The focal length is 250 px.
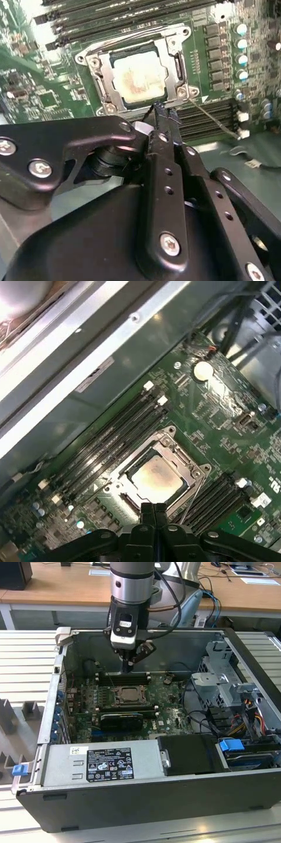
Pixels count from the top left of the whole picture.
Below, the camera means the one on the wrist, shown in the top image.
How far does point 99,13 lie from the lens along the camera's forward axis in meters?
0.200

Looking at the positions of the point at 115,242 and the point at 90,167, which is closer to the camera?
the point at 115,242

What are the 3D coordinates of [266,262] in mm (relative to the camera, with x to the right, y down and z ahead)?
(45, 43, 89)

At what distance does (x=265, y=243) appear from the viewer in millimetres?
94

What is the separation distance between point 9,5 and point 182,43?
0.144 metres

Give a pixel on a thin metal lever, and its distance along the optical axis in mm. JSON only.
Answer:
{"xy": [225, 129], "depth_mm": 259}

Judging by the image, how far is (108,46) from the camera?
0.214m

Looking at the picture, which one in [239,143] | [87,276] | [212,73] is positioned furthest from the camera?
[239,143]

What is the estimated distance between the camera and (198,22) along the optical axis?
20.6cm

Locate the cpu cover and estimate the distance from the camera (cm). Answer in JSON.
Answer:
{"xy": [102, 71], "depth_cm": 22.3}

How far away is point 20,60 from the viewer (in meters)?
0.224

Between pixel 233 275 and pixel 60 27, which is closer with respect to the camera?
pixel 233 275

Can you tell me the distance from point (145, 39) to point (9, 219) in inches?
7.30

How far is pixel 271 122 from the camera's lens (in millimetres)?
260

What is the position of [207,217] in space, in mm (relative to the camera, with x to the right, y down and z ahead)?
(22, 26, 84)

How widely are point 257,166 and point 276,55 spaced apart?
10.2 centimetres

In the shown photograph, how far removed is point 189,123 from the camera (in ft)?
0.845

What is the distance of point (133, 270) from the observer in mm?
60
